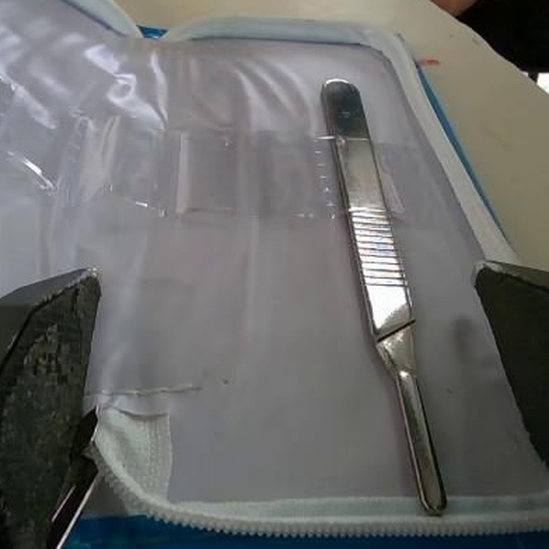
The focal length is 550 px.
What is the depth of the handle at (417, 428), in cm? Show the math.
True span ≈ 2.5 cm
Edges: (405, 370), (436, 514)
Span in pixels = √((436 − 405)² + (514 − 370)²) = 147 px
Depth = focal length × true span / span in pixels = 550 × 2.5 / 147 = 9.4 cm
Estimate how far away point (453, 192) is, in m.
0.140
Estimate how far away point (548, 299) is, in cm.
7.7
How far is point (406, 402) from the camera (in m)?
0.097
